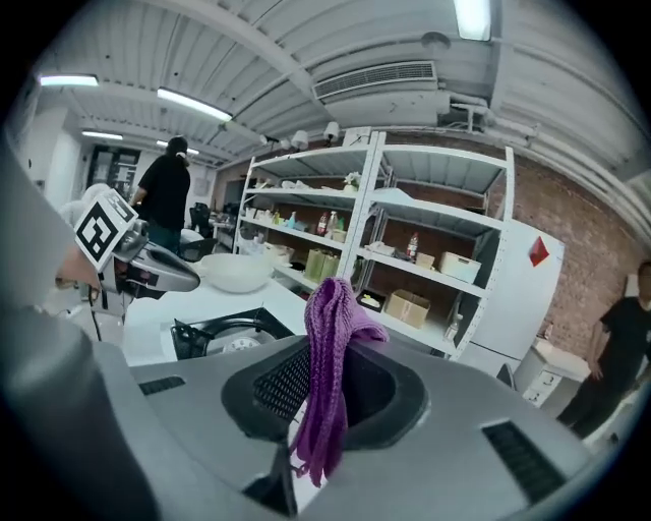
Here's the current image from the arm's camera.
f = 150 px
distance from camera to the spot at pixel [240, 171]? Tell me briefly.
Roughly 3.54 m.
From the camera, how far is the spot at pixel [437, 228]? Tell me briefly.
Looks like 1.32 m.
Check whether the spot at pixel [188, 218] lies at a greater depth than the spot at pixel [259, 249]. True or false?
true
Judging from the image, how far is the spot at pixel [240, 171] from the spot at pixel [188, 218]? Tell me briefly.
~2.45 m
What is the depth value of the spot at pixel [190, 272]? Tell me briefly.
The depth is 0.20 m.
Could you estimate how far the spot at pixel [341, 239] is from the camera? Tell me briefly.
Approximately 1.26 m.
